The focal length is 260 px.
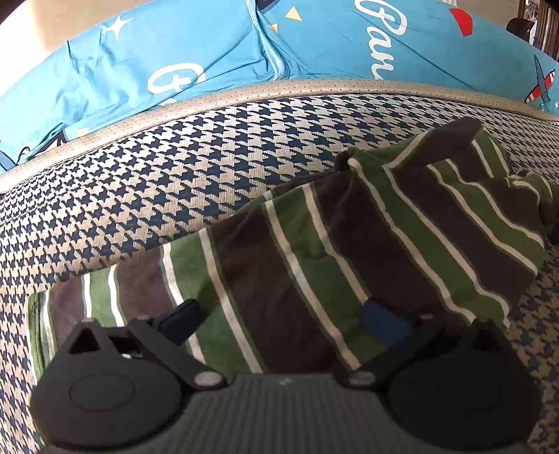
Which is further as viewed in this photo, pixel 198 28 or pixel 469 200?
pixel 198 28

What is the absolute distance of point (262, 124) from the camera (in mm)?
252

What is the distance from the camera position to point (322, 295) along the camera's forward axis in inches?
5.80

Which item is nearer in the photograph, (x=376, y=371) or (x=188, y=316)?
(x=376, y=371)

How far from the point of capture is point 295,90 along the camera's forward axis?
0.930 ft

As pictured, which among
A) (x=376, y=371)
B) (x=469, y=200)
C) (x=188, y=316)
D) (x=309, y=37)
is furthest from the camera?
(x=309, y=37)

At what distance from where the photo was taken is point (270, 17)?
0.238 m

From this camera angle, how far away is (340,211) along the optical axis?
6.41 inches

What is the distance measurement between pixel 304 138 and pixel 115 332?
0.723ft

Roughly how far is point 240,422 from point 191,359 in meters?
0.029

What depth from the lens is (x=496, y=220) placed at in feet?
0.537

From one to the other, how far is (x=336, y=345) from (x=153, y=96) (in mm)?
350

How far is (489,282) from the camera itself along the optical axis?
13.5cm

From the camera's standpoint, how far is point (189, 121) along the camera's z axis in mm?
264

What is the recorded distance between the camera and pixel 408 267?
0.149 m

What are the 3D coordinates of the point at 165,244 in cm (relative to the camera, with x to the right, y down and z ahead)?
(-8.2, 0.4, 16.5)

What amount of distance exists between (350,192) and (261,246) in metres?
0.068

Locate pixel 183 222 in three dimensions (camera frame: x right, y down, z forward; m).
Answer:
(-0.079, -0.013, 0.191)

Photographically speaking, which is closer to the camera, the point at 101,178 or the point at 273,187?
the point at 273,187

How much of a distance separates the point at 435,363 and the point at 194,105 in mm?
337

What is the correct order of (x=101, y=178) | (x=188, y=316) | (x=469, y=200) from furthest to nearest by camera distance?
(x=101, y=178), (x=469, y=200), (x=188, y=316)

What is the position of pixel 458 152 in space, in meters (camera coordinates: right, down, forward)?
(0.164, -0.082, 0.195)

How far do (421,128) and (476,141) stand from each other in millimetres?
69
